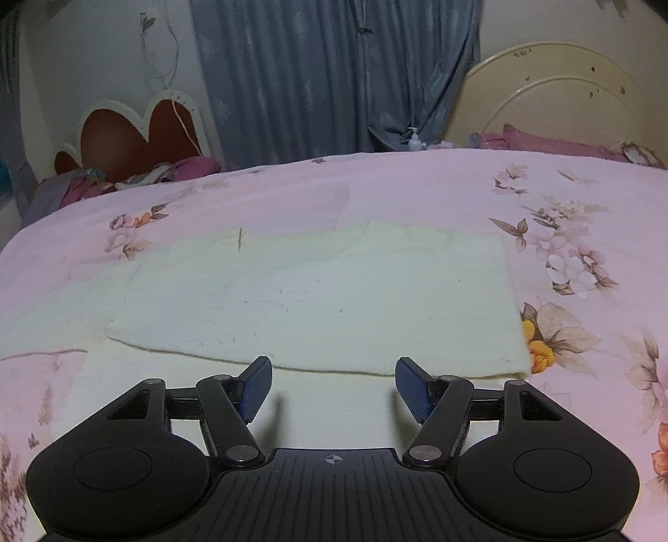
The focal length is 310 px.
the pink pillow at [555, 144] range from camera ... 47.6 inches.
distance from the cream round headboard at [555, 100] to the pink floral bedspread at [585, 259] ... 61.6 inches.
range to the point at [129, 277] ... 12.5 inches.
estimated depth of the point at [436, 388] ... 3.7 inches.
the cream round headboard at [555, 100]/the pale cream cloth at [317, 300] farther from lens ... The cream round headboard.
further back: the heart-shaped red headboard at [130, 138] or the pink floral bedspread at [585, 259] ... The heart-shaped red headboard.
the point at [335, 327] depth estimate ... 9.4 inches.
